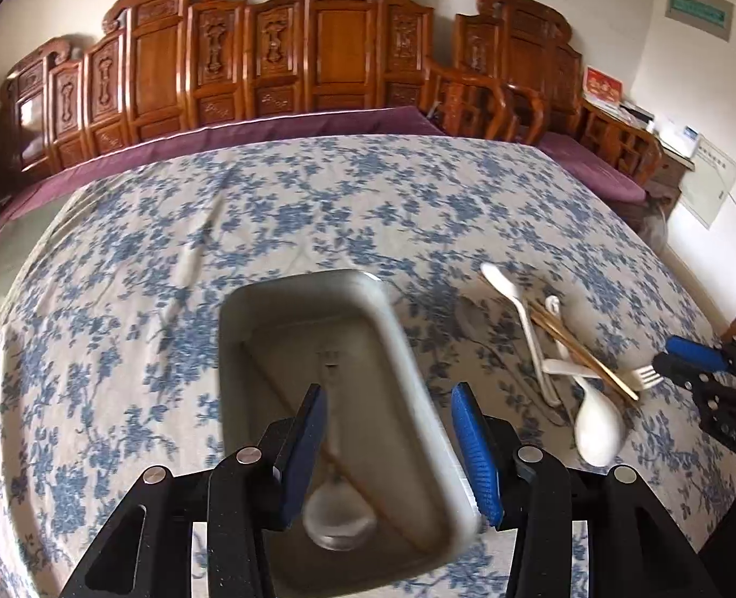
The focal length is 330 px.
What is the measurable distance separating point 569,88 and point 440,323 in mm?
1615

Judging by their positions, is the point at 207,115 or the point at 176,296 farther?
the point at 207,115

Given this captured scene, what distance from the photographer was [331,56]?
0.97 metres

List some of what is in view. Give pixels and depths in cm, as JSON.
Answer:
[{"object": "metal spoon", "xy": [340, 514], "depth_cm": 16.4}, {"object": "white fork", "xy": [645, 376], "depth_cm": 24.2}, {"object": "white ladle", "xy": [599, 427], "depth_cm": 19.6}, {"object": "grey rectangular bin", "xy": [424, 417], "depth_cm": 19.4}]

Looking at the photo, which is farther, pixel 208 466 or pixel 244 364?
pixel 244 364

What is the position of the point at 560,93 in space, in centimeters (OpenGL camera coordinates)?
(88.8, 99.0, -115.3)

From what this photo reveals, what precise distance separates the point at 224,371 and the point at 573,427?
27.0cm

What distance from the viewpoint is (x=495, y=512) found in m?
0.06

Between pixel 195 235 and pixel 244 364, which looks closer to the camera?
pixel 244 364

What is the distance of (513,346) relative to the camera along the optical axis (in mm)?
277

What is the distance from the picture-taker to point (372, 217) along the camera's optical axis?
39.8 centimetres

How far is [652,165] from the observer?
87.5cm

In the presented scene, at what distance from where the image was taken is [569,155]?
3.114ft

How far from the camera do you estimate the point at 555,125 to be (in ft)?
4.07

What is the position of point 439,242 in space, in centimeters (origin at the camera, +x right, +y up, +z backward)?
(8.1, 6.5, -37.1)

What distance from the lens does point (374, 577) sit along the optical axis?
149 mm

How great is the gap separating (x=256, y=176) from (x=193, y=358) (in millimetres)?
323

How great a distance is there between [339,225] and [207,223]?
17.0 cm
